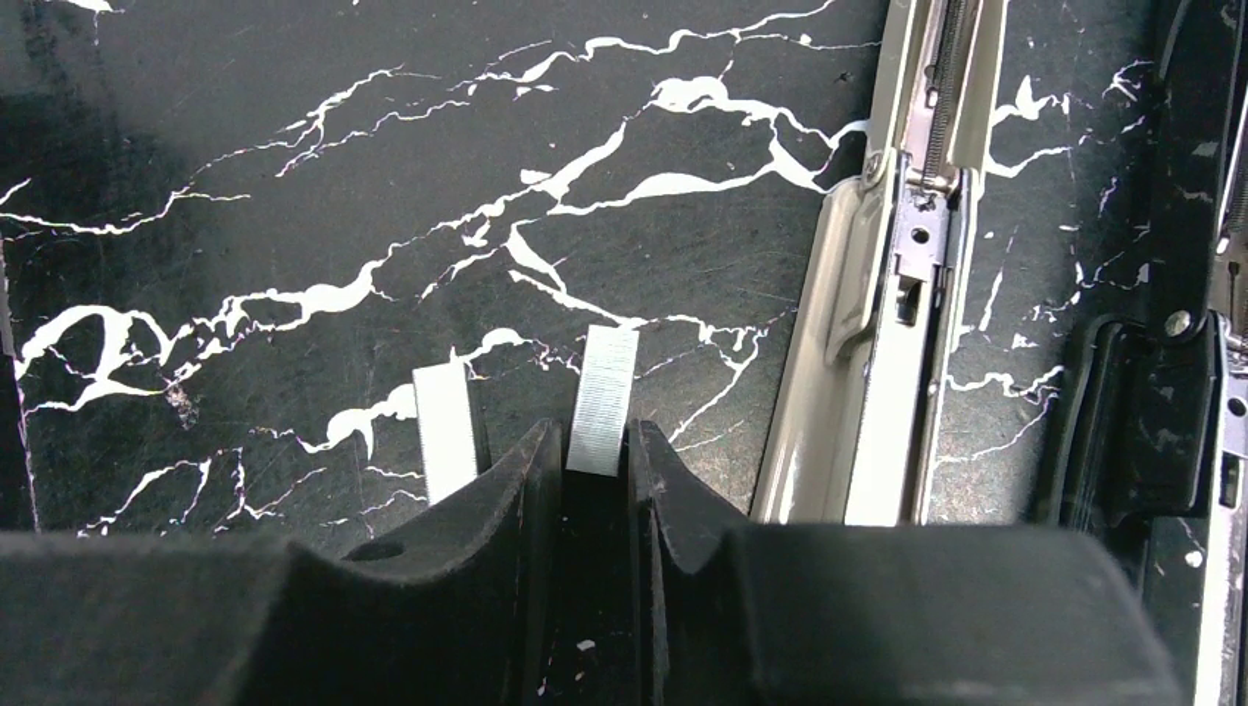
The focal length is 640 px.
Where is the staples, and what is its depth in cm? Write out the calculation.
Location: (604, 402)
Edges: (589, 472), (615, 329)
Size in the image = sqrt((615 - 589)^2 + (472 - 329)^2) = 145 px
True size: about 3.6 cm
Depth = focal length * true size / size in the image = 640 * 3.6 / 145 = 15.9 cm
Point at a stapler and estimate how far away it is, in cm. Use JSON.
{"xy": [883, 294], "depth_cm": 13.6}
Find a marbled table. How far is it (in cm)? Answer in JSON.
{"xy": [295, 221], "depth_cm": 16.6}
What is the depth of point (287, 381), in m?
0.16
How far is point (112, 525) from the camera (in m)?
0.15
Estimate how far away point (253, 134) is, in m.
0.17
